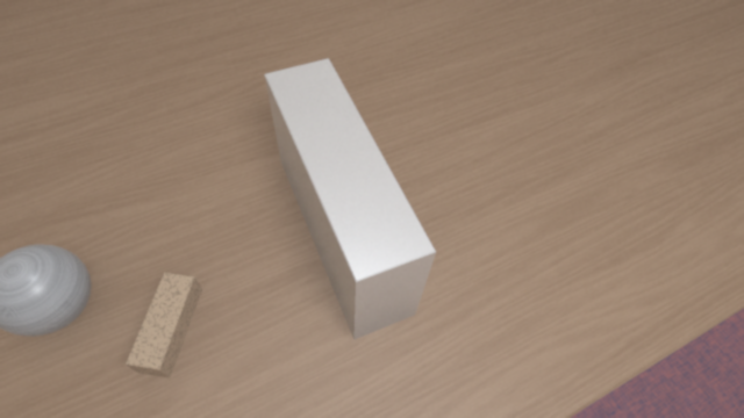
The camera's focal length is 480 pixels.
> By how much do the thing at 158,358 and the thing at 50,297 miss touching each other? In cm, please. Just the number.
4.7
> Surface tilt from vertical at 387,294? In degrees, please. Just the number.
0
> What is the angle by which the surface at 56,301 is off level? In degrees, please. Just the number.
63
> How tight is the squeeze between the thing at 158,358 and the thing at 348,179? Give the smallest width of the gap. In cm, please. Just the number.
9.9
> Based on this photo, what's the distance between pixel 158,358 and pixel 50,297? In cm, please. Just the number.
8.4
